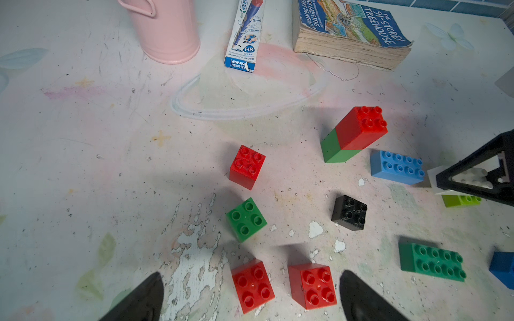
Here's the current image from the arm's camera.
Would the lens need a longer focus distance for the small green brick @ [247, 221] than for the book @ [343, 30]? no
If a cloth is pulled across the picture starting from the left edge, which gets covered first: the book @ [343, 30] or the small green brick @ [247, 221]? the small green brick
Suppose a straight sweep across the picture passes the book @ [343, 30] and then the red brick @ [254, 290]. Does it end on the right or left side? left
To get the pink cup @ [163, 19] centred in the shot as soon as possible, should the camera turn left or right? left
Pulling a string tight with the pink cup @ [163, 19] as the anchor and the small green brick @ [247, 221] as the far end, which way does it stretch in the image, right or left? right
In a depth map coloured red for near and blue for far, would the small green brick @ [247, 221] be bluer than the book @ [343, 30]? no
